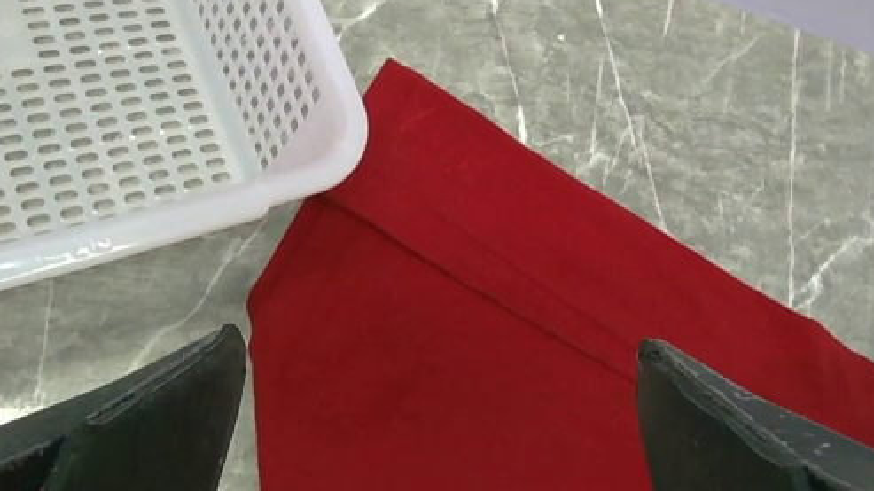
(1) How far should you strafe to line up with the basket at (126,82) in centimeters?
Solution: left 19.2
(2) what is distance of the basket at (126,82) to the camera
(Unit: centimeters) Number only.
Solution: 39.5
